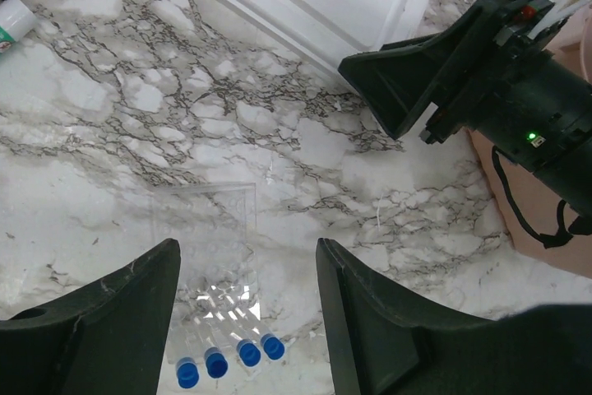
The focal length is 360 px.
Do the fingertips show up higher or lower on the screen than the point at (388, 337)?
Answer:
Higher.
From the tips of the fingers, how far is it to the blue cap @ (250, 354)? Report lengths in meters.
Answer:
0.118 meters.
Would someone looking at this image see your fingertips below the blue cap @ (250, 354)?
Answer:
No.
